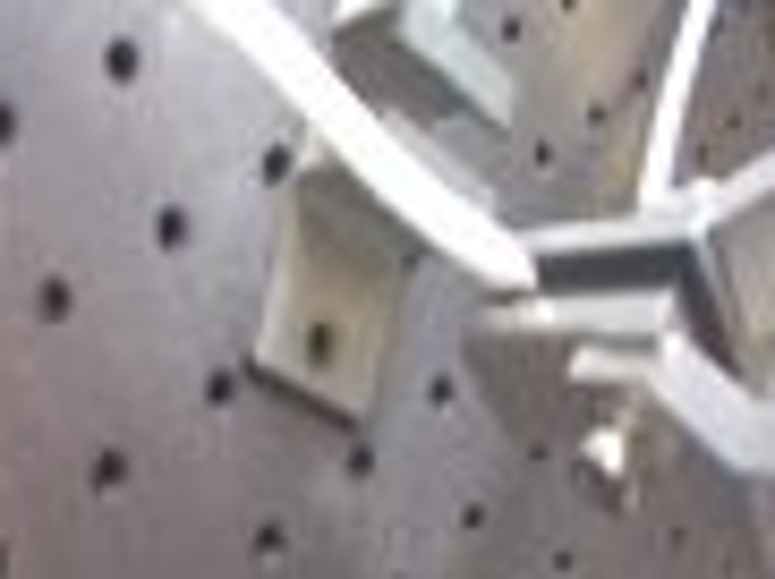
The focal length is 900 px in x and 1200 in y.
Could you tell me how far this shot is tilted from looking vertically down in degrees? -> 40
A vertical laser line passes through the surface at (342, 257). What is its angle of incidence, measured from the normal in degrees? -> 1
